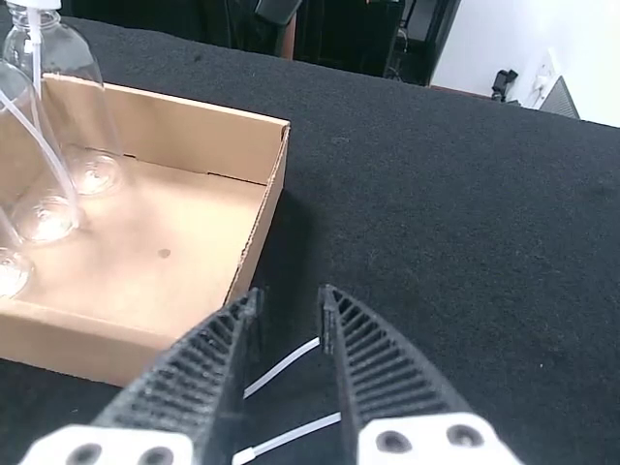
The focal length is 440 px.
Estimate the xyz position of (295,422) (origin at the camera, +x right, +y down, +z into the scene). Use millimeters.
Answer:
(-4, 101, 229)

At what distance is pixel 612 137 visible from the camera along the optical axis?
446 mm

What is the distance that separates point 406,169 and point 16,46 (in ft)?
0.946

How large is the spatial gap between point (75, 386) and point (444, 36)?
1.742 m

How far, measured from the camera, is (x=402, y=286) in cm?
29.9

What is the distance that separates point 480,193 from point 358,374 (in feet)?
1.029

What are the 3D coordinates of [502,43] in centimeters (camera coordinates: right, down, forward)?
(68.7, -63.8, 152.4)

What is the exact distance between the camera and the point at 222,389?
0.299 feet

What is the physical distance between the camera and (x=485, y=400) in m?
0.252

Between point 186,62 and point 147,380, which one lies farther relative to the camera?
point 186,62

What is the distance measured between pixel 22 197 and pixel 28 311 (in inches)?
5.82

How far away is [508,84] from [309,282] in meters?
1.592

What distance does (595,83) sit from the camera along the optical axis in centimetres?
100.0

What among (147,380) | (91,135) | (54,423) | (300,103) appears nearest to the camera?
(147,380)

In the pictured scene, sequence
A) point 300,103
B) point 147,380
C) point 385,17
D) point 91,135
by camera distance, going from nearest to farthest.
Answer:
point 147,380, point 91,135, point 300,103, point 385,17

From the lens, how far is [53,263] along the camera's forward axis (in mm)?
278

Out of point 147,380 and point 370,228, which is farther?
point 370,228

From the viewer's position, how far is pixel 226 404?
3.66 inches

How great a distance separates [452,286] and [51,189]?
0.289 meters

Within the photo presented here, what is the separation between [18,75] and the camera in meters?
0.237

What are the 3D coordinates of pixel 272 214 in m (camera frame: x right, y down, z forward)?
(-0.022, -0.010, 0.311)

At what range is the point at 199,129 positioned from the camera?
31.2 centimetres

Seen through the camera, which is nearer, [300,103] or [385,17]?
[300,103]
